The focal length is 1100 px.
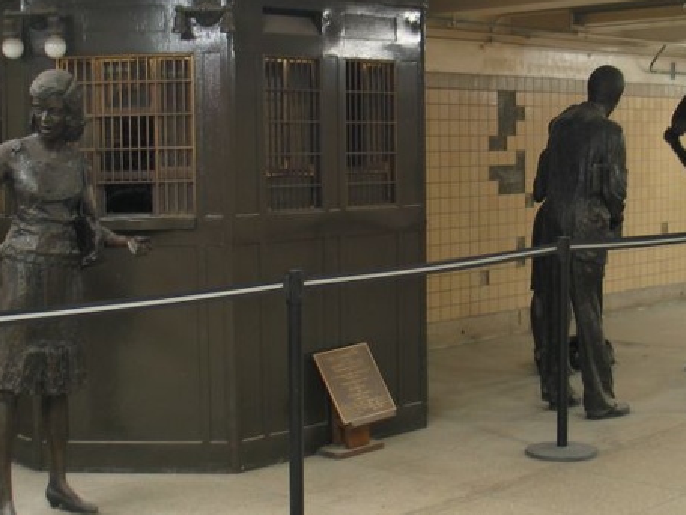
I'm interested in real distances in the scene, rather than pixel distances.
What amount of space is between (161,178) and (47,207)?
858 millimetres

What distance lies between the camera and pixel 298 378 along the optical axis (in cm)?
395

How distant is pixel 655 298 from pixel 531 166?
2.44 metres

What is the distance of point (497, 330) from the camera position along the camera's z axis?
28.8 feet

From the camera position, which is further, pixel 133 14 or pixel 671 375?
pixel 671 375

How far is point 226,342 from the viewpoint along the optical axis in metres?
5.14

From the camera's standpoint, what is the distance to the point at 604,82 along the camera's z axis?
20.8ft

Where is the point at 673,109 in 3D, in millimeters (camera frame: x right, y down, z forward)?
(3215, -1446, 10863)

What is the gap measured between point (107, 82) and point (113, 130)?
23cm

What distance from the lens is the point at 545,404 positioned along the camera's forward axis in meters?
6.53

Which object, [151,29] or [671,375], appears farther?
[671,375]

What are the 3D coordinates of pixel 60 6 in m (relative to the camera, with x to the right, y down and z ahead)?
(-1.31, -1.16, 5.06)

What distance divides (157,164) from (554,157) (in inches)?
97.1

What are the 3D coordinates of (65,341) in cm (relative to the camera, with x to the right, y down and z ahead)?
(-109, 33, 432)

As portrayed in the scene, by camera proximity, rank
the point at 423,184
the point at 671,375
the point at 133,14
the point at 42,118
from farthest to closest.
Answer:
the point at 671,375
the point at 423,184
the point at 133,14
the point at 42,118

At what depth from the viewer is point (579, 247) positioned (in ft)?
17.3

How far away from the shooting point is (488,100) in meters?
8.51

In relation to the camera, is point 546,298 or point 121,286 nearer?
point 121,286

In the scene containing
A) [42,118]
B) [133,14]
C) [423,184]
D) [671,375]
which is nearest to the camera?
[42,118]

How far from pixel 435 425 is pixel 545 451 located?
32.6 inches

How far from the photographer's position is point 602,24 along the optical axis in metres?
8.62

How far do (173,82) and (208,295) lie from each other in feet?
5.22

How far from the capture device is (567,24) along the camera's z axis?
8.88m
